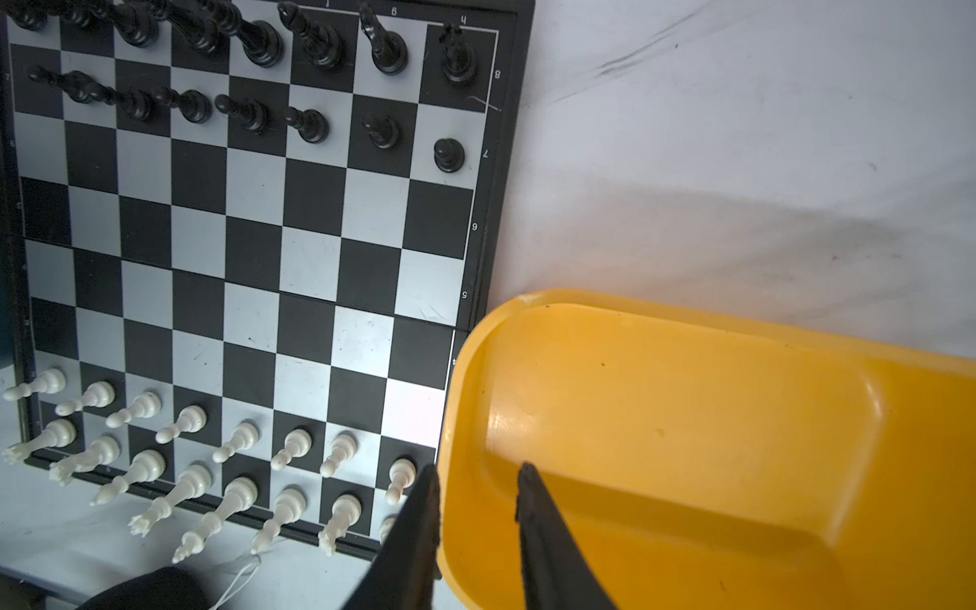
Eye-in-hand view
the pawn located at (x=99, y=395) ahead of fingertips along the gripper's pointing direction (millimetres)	111
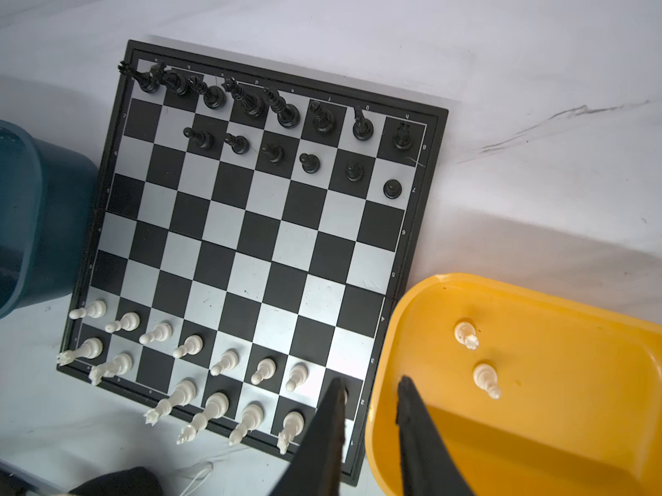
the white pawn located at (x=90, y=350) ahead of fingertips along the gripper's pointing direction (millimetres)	131
